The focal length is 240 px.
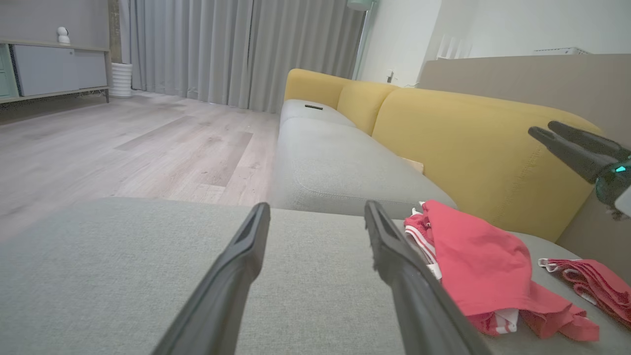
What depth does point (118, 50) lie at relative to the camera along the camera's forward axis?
2.511 meters

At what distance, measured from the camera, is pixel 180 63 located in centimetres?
320.2

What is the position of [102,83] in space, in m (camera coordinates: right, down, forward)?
(-2.025, -1.001, 2.196)

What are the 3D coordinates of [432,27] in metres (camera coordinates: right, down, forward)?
(0.825, -1.144, 1.663)

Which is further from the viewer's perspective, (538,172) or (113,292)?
(538,172)

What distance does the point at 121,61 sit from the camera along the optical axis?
8.474ft

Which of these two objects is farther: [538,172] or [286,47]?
[286,47]

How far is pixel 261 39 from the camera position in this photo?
126.41 inches

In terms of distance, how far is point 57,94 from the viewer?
170.7 cm

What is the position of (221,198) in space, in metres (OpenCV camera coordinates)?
(-0.447, 0.050, 1.144)

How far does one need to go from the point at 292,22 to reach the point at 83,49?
232.8 cm

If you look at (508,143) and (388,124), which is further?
(388,124)

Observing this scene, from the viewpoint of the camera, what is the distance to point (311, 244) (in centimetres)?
35.9

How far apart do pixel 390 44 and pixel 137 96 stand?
2981mm

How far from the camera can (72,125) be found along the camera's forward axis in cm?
159.9

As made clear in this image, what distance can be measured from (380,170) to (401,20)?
6.811ft

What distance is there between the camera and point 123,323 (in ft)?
0.678

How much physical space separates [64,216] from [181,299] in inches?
10.32

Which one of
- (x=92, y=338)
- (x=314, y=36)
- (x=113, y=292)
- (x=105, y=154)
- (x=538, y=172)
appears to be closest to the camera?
(x=92, y=338)

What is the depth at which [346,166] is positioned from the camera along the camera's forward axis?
784 mm

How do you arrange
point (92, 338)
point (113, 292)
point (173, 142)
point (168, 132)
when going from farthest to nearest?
point (168, 132) > point (173, 142) > point (113, 292) > point (92, 338)

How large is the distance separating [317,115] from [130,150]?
3.972ft

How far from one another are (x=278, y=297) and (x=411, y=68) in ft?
6.856
